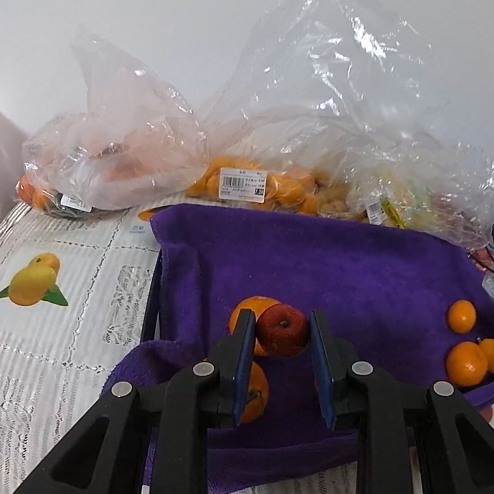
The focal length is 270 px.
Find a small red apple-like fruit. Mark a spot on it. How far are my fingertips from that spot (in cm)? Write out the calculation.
Where the fingertips would meet: pixel (280, 319), depth: about 13.1 cm
Small red apple-like fruit: pixel (282, 325), depth: about 11.1 cm
Ahead = object depth - fingertip depth = 11.1 - 13.1 = -2.0 cm
Right of the fingertips: about 0.1 cm
Down from the fingertips: about -0.3 cm
Distance = sqrt(ahead^2 + right^2 + down^2) = sqrt((-2.0)^2 + 0.1^2 + (-0.3)^2) = 2.0 cm
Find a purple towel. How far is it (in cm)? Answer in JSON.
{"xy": [385, 285], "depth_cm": 26.1}
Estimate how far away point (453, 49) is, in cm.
29.6
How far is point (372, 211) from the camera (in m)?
0.31
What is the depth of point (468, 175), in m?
0.19
